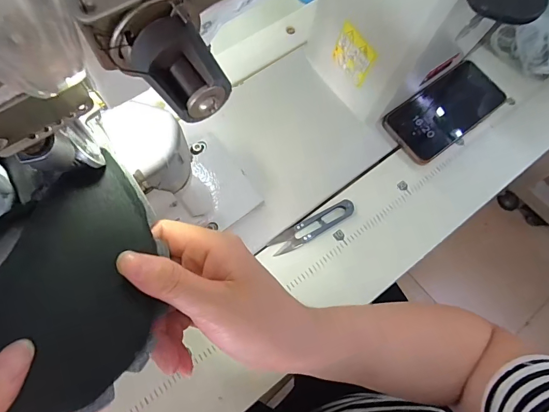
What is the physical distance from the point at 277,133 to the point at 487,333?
0.300 metres

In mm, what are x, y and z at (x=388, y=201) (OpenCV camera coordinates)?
(131, -5, 427)

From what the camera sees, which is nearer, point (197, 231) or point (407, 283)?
point (197, 231)

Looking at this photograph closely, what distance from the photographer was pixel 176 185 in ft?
0.941

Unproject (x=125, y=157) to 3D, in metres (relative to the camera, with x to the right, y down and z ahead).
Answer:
(-0.093, -0.031, 0.237)

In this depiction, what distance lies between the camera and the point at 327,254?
408 mm

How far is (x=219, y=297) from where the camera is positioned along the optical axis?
20.9 cm

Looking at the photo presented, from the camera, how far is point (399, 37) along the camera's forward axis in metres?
0.330

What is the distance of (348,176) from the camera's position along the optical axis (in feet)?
1.436

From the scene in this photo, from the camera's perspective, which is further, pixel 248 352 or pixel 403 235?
pixel 403 235

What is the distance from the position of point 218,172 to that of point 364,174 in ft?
0.559

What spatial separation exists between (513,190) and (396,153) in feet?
3.164

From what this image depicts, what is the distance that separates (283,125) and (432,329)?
27.6 centimetres

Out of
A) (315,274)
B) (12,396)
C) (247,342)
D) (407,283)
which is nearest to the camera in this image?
(12,396)

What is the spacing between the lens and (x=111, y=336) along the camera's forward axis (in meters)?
0.202

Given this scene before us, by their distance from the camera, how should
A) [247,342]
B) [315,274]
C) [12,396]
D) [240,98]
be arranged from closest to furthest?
[12,396] → [247,342] → [315,274] → [240,98]

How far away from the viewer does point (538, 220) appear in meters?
1.182

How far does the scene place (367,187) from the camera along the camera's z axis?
1.425 feet

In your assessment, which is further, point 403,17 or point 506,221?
point 506,221

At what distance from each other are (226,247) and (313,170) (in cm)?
24.1

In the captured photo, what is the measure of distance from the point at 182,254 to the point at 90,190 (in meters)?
0.066

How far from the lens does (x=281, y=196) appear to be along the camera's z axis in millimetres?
430

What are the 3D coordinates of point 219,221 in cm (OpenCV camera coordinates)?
(-5.9, 1.7, 40.3)
